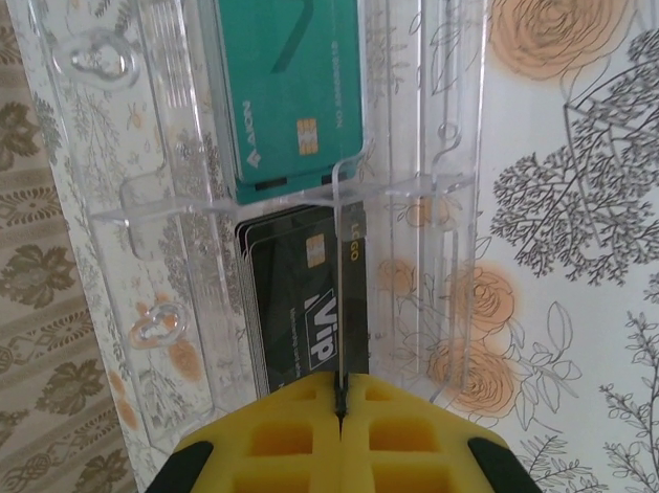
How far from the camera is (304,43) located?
0.12 metres

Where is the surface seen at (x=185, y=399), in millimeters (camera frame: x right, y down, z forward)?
(-125, 133, 354)

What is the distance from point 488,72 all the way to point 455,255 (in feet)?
0.23

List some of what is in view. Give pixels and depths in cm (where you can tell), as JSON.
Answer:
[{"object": "clear tray", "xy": [141, 215]}, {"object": "divider", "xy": [404, 184], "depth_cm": 17.4}, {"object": "dark card", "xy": [339, 309], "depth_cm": 15.7}]

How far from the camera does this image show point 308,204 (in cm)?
14.2

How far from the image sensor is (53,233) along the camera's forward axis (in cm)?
41.6

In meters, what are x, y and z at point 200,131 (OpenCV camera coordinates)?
(-0.075, -0.067, 0.237)

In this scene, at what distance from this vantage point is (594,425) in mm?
160

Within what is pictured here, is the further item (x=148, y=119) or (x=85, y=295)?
(x=85, y=295)

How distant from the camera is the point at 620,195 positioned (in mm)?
132

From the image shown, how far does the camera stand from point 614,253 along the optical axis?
0.14 metres

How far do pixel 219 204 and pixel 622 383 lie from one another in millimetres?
215

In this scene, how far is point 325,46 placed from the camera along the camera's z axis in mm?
130

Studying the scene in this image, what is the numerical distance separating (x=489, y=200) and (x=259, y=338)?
0.10 m

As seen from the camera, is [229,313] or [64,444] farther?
[64,444]

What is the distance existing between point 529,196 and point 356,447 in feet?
0.40

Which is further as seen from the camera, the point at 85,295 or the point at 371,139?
the point at 85,295

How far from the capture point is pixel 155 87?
0.25 metres
